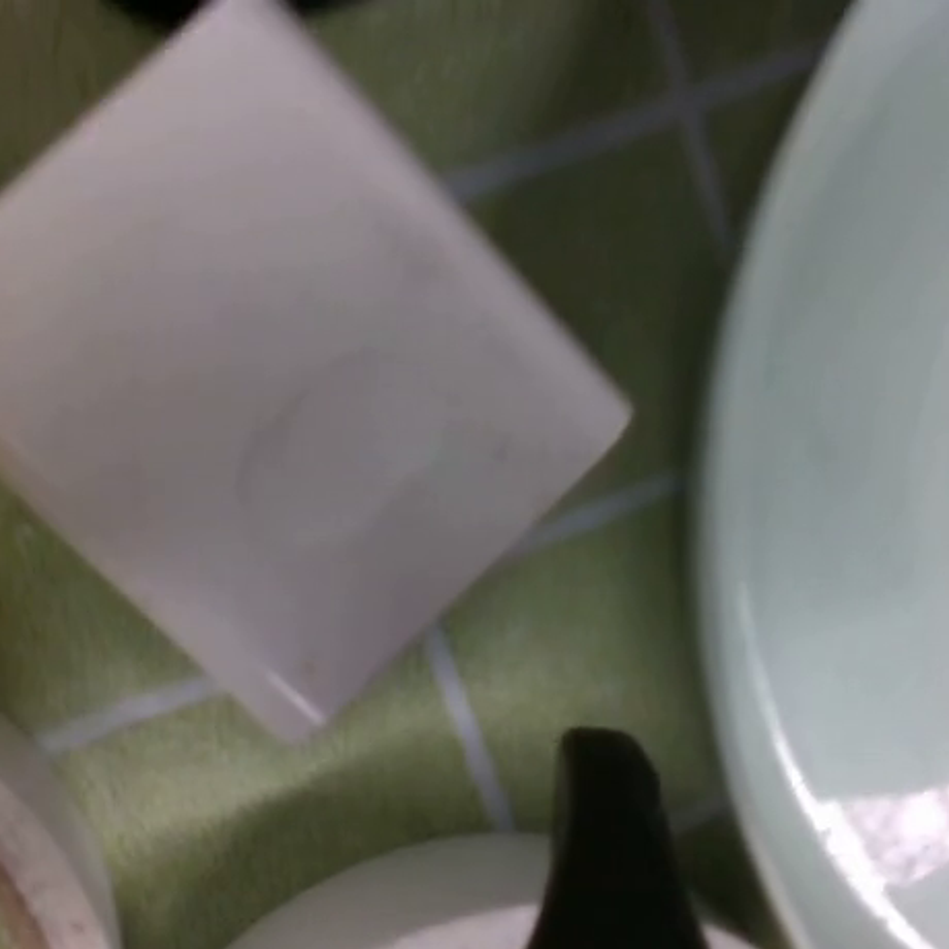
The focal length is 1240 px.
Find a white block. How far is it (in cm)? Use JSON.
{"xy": [234, 345], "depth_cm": 11.6}
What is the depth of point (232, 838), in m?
0.153
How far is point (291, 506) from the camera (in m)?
0.119
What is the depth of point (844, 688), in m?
0.169
